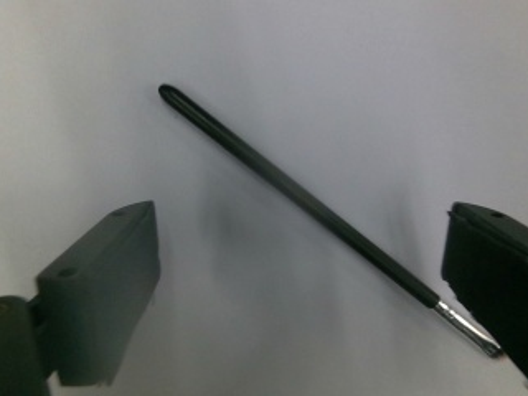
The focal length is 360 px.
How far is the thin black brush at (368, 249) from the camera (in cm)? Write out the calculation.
True size ~ 15.2 cm
Endpoints: (160, 86), (500, 353)
Apparent size = sqrt((500 - 160)**2 + (353 - 86)**2) = 432 px
Depth = focal length * true size / apparent size = 360 * 15.2 / 432 = 12.7 cm
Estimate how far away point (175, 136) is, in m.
0.116
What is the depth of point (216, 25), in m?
0.113
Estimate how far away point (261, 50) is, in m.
0.114
